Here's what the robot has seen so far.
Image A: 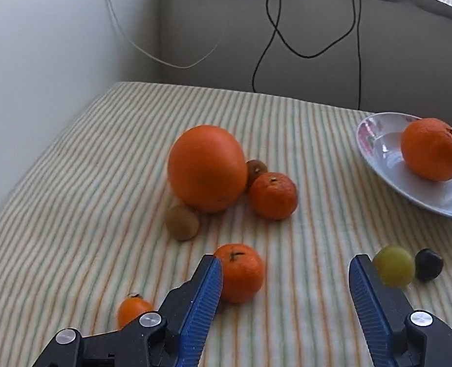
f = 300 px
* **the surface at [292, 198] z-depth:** 23 centimetres
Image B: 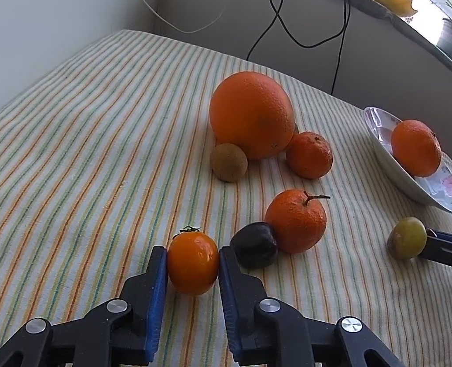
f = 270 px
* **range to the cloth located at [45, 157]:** 15 centimetres
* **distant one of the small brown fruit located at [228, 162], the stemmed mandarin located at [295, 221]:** the small brown fruit
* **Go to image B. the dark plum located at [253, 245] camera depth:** 14 centimetres
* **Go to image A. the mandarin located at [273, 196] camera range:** 23 centimetres
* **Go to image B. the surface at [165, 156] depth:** 18 centimetres
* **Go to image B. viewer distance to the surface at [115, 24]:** 33 centimetres
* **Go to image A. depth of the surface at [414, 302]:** 17 centimetres
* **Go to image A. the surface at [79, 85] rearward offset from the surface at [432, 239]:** 14 centimetres
